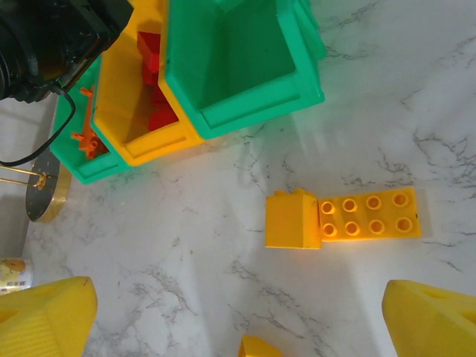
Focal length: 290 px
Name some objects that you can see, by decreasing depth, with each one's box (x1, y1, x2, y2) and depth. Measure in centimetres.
1. round black gold object: [25, 151, 71, 222]; 52.6 cm
2. green plastic bin: [51, 57, 130, 184]; 40.9 cm
3. orange plastic toy: [71, 86, 109, 160]; 39.0 cm
4. red toy block: [151, 84, 167, 109]; 36.7 cm
5. red toy block: [142, 62, 158, 86]; 36.1 cm
6. red toy block: [137, 31, 161, 73]; 36.0 cm
7. yellow plastic bin: [94, 0, 204, 166]; 35.4 cm
8. red toy block: [149, 103, 178, 131]; 32.5 cm
9. green plastic bin: [165, 0, 326, 139]; 31.9 cm
10. yellow toy block: [266, 189, 321, 249]; 20.9 cm
11. yellow toy block: [318, 188, 422, 242]; 18.9 cm

